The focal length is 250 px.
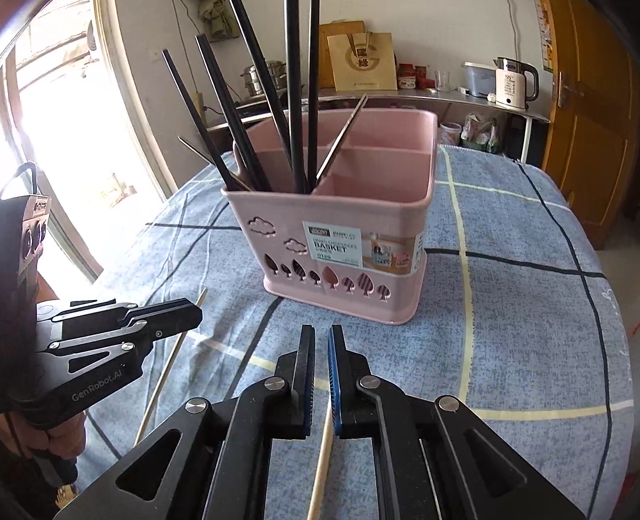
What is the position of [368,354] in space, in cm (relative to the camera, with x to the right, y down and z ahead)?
(3.6, 7.0, 17.8)

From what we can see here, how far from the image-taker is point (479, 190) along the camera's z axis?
0.30 meters

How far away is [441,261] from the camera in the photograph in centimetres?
22.8

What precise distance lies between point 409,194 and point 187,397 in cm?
23.4

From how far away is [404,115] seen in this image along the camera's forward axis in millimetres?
164

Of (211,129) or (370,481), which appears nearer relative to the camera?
(370,481)

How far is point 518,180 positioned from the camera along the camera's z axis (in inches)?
12.39

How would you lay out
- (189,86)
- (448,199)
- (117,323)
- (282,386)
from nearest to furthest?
(282,386)
(117,323)
(448,199)
(189,86)

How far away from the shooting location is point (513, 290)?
183 millimetres

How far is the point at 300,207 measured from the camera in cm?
15.2

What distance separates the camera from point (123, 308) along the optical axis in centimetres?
13.6

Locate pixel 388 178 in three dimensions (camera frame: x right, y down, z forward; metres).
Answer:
(0.046, -0.054, 0.159)

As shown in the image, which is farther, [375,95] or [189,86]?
[189,86]

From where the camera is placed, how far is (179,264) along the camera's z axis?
0.30 meters

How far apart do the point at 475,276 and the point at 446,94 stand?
1158 millimetres

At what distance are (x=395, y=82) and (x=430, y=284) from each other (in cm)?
119.4

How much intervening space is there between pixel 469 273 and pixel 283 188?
18.4cm
